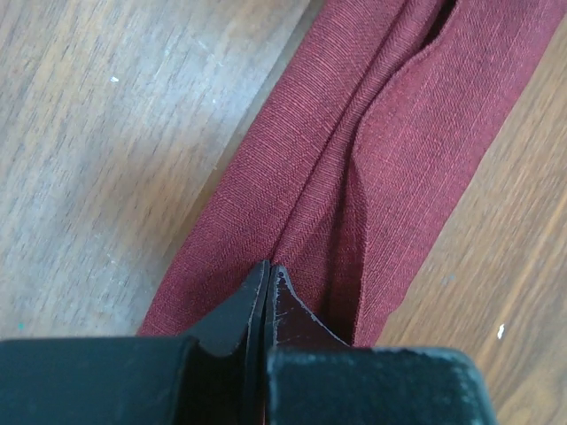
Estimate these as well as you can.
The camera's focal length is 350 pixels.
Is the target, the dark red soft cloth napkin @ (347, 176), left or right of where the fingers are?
right
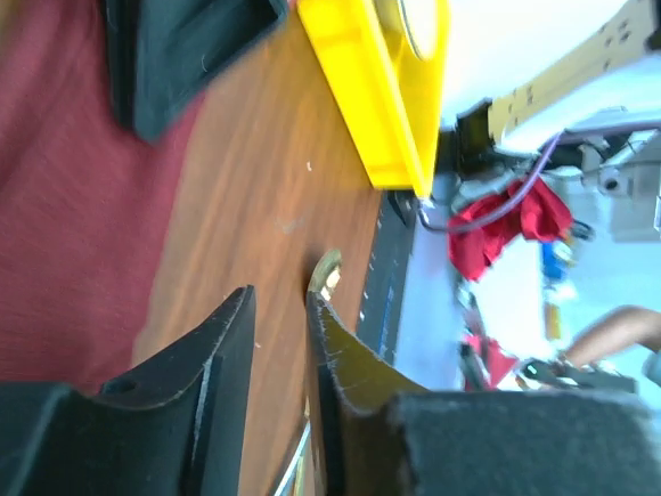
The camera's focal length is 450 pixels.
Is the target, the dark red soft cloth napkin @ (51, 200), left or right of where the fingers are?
left
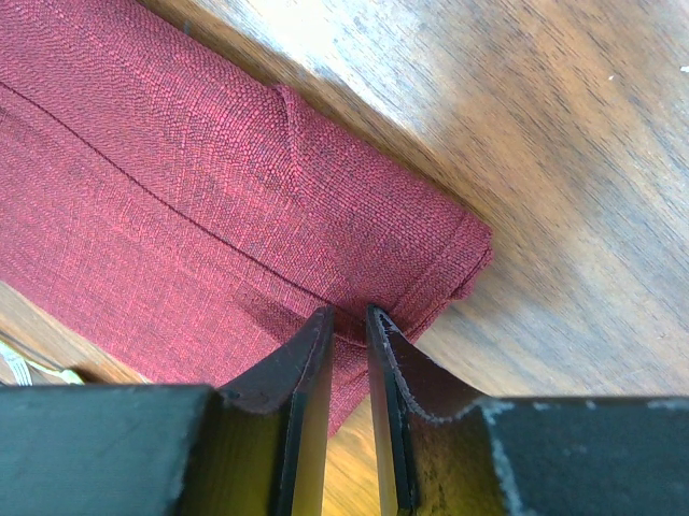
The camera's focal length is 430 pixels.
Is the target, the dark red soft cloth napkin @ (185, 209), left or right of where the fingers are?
left
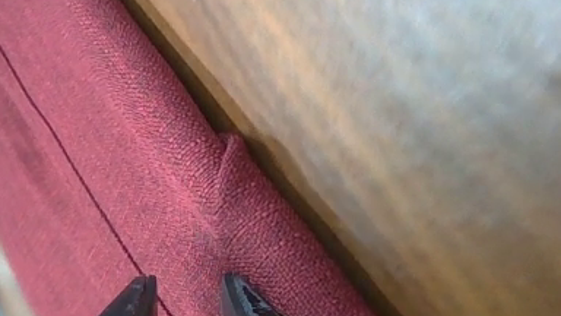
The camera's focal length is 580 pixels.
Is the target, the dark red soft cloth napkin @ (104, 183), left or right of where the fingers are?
left
